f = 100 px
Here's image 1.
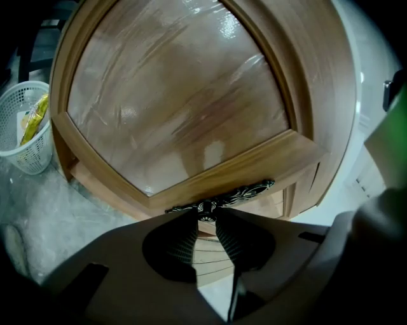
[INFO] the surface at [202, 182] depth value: 106 mm
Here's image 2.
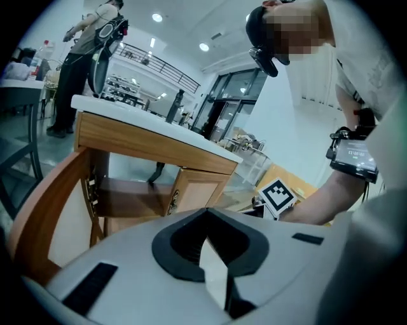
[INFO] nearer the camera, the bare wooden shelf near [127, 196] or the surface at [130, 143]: the surface at [130, 143]
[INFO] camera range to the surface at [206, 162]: 342 mm
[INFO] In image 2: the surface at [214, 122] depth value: 4210 mm
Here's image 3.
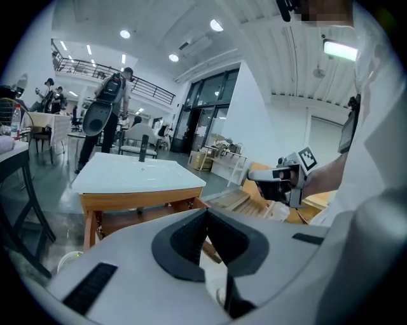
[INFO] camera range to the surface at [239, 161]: 2318 mm
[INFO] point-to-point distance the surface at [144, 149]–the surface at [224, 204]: 1409 mm
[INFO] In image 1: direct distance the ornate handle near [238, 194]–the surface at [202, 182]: 45 mm
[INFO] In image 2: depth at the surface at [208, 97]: 4633 mm
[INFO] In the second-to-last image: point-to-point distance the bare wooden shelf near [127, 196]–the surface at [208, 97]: 5642 mm
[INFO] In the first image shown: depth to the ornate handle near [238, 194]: 108 mm
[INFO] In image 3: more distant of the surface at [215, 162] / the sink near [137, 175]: the surface at [215, 162]
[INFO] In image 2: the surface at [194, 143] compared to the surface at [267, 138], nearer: the surface at [194, 143]
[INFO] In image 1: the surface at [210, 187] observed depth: 108 mm
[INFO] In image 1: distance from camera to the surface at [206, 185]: 107 mm
